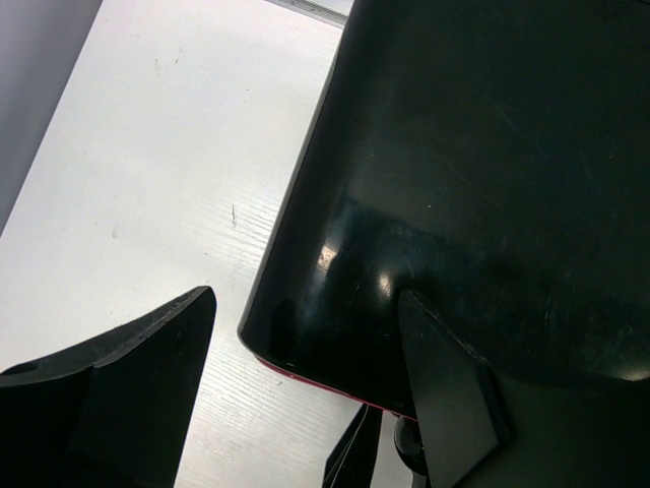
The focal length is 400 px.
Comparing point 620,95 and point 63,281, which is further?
point 63,281

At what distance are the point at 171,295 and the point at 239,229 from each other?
8.3 cm

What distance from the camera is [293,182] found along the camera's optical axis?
0.563ft

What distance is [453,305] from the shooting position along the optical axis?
150 millimetres

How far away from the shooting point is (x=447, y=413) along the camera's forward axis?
94 millimetres

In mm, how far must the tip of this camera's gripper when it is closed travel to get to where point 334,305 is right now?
12

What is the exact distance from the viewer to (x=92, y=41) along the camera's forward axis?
0.367 meters

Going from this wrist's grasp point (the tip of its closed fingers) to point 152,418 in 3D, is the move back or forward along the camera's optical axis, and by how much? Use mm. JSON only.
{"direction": "back", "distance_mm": 53}

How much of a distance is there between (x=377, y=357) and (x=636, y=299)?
98 millimetres

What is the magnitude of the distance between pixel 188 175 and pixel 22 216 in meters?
0.160

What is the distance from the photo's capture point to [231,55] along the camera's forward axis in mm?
356

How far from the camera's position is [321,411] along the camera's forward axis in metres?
0.333

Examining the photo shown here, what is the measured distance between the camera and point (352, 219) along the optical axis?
0.505ft

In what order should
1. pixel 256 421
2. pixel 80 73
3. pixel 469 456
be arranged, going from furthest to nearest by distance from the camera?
pixel 80 73, pixel 256 421, pixel 469 456

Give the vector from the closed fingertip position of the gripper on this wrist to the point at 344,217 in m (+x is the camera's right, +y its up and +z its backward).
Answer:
(0.015, 0.030, -0.005)

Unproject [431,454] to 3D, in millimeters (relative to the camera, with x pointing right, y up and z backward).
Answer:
(30, -55, -107)

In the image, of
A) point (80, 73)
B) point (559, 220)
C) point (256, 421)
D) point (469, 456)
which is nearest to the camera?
point (469, 456)

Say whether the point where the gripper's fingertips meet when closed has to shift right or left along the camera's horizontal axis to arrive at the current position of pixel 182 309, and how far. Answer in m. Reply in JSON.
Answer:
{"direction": "left", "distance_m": 0.035}

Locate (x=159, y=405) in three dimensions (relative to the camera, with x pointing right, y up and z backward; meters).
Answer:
(-0.041, -0.039, -0.100)

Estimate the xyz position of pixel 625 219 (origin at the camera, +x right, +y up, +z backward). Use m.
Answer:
(0.114, 0.012, -0.147)

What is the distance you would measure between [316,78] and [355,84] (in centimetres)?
20.8

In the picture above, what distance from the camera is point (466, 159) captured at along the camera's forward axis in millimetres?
152

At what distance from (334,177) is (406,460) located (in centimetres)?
17.4

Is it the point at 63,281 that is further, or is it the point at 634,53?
the point at 63,281

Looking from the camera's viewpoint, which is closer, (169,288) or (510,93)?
(510,93)

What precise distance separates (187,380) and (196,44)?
338 millimetres

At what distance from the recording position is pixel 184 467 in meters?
0.338
